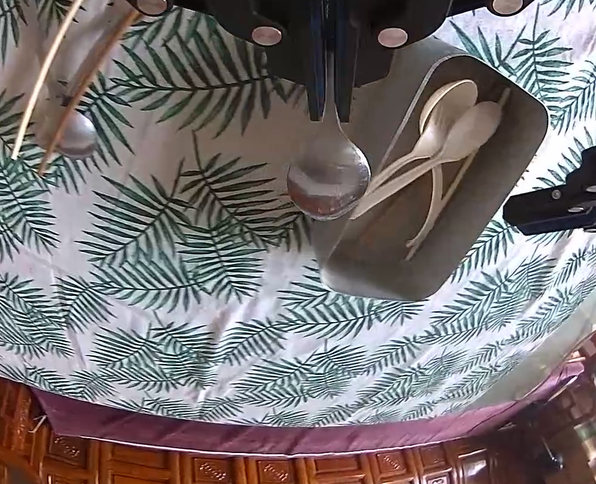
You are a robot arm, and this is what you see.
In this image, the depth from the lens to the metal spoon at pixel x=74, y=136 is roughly 0.239 metres.
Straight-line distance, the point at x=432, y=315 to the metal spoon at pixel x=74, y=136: 0.442 metres.
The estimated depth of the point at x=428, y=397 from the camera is 0.648 metres.
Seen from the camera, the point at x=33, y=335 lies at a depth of 0.392 metres.
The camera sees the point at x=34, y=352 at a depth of 0.418 metres.
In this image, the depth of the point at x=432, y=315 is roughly 0.448 metres.
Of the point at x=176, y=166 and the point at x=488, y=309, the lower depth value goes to the point at x=176, y=166.
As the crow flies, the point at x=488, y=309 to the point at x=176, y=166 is 0.445 metres.
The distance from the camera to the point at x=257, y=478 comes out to 1.077 metres.
